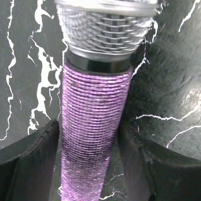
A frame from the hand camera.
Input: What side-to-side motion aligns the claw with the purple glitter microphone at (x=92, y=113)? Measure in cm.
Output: right: 0.3 centimetres
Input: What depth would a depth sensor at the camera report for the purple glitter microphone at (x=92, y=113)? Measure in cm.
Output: around 10.9 centimetres
